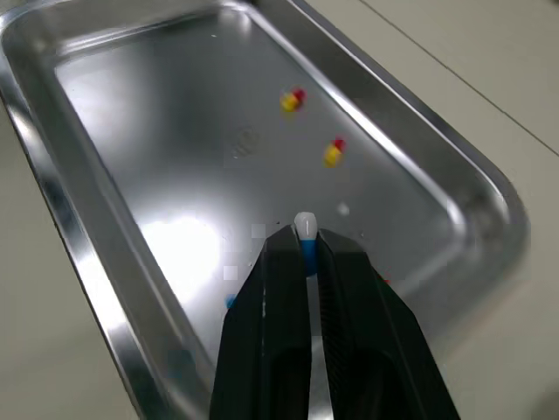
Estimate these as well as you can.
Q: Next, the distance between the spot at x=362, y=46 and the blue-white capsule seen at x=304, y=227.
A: 0.230 m
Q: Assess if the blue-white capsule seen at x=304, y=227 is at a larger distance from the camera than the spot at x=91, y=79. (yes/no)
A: no
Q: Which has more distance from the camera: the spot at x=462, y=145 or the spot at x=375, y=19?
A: the spot at x=375, y=19
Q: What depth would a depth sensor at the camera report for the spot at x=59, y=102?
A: 0.211 m
